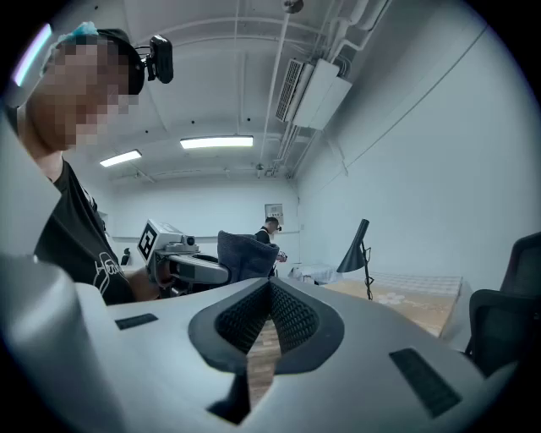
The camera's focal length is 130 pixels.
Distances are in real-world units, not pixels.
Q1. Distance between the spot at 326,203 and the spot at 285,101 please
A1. 5.7 feet

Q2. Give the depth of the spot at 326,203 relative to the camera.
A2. 7.1 feet

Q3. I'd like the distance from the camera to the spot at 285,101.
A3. 4.5 feet

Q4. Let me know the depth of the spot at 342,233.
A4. 5.8 feet

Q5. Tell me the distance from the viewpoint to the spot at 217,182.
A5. 10.3 feet

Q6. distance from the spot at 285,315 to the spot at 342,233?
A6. 6.6 feet

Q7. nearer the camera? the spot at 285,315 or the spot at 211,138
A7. the spot at 285,315

